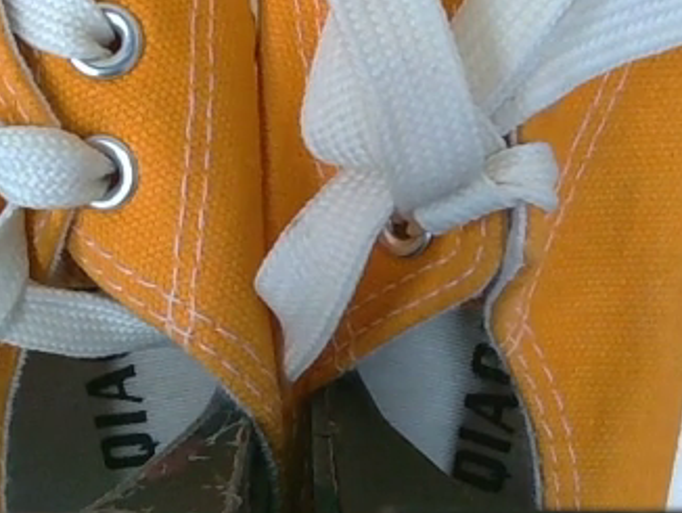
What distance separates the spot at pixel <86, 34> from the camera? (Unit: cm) roughly 10.1 cm
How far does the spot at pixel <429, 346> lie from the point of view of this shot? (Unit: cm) roughly 11.8 cm
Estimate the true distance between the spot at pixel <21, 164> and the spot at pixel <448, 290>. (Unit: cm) roughly 5.5 cm
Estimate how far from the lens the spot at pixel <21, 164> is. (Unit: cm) roughly 9.7 cm
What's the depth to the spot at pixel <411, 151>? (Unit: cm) roughly 9.4 cm
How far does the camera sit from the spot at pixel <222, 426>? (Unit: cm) roughly 10.2 cm
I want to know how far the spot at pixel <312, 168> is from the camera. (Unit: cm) roughly 10.6 cm
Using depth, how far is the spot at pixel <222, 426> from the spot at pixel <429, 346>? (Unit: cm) roughly 3.3 cm
